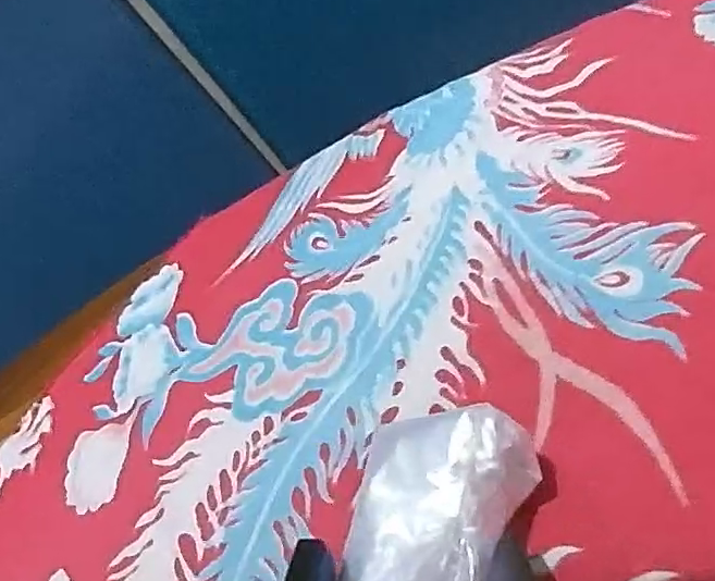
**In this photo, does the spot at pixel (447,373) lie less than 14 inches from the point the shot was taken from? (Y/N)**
Y

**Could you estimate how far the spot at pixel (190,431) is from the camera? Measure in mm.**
The camera is 201 millimeters from the spot at pixel (190,431).

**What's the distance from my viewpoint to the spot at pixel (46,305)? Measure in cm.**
The camera is 46.1 centimeters from the spot at pixel (46,305).

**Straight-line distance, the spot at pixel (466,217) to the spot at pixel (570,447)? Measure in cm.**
Roughly 8.1 centimeters.

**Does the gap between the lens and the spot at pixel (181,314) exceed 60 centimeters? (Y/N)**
N

